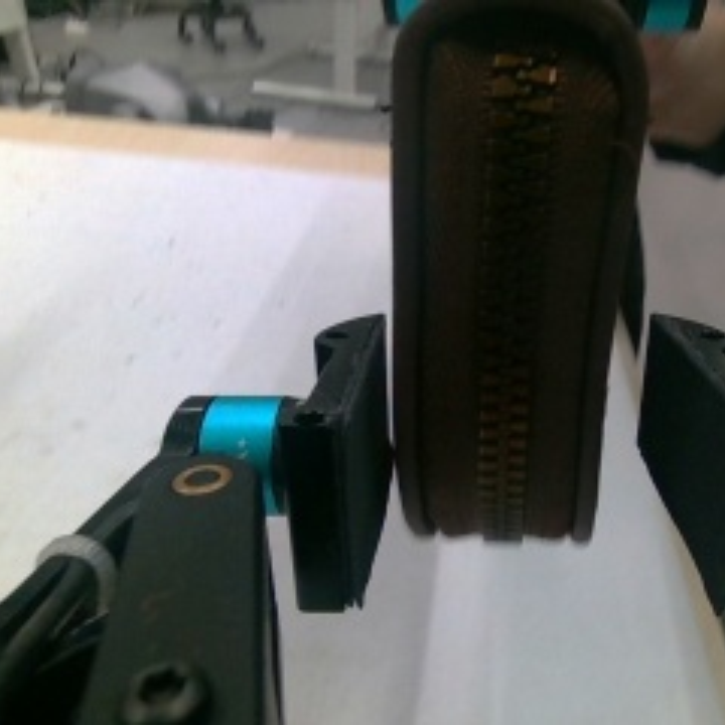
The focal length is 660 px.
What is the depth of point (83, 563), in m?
0.07
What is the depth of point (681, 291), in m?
1.79
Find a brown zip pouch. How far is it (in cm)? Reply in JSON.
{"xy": [518, 70], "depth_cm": 7.7}
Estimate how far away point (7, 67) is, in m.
2.31
